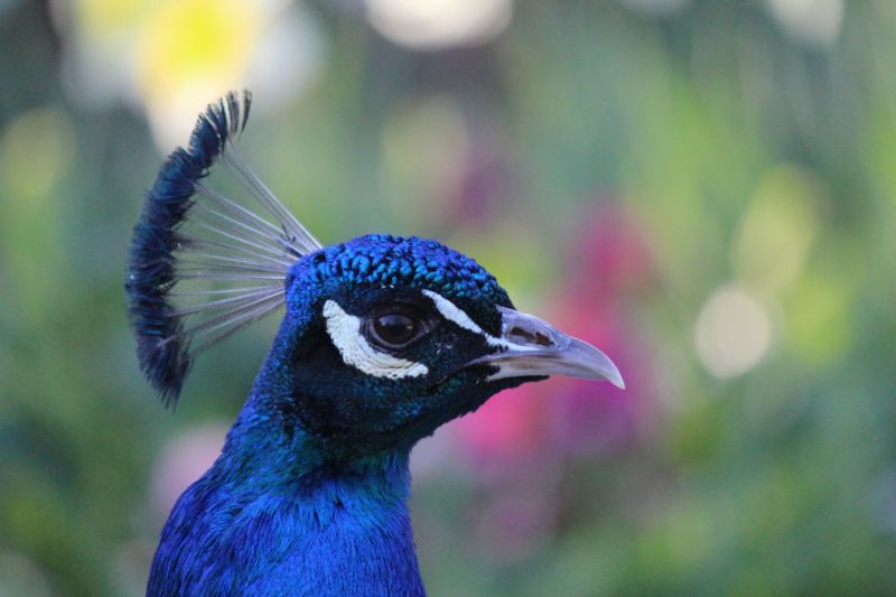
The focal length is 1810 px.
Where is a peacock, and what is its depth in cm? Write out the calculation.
Pixel: (314, 378)
Endpoints: (233, 95), (376, 593)
Span in pixels = √((376 − 233)² + (593 − 95)²) = 518 px
Actual span ≈ 14.0 cm
Distance from the camera = focal length × actual span ÷ span in pixels = 1810 × 14.0 ÷ 518 = 48.9 cm
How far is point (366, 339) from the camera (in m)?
0.48
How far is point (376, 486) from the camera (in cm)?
49.8
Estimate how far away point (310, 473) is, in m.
0.49
